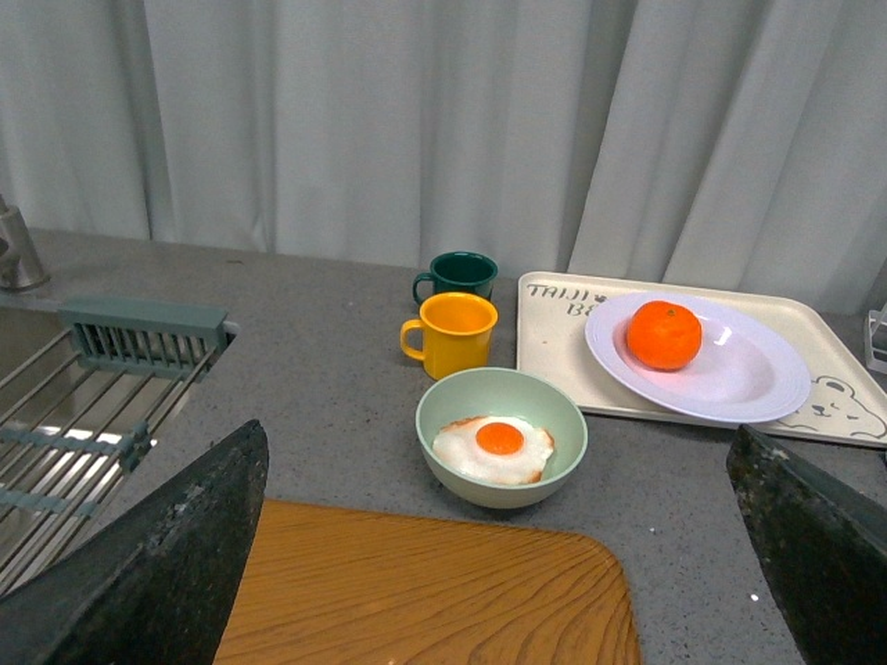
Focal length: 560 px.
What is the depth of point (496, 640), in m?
0.333
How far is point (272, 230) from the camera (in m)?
0.786
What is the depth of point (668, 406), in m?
0.515
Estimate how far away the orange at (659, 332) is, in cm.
54.5
